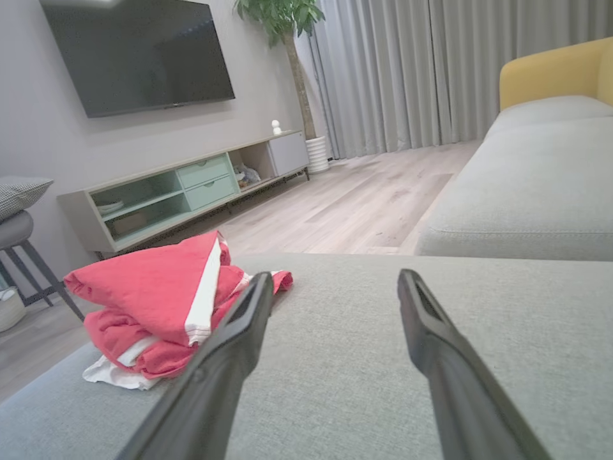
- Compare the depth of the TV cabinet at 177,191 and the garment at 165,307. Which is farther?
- Looks like the TV cabinet.
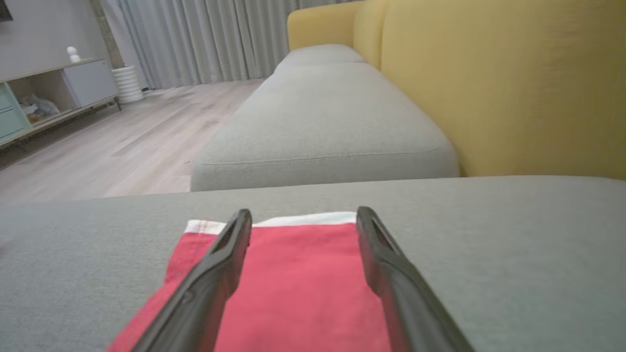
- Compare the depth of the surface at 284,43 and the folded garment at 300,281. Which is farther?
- Looks like the surface at 284,43.
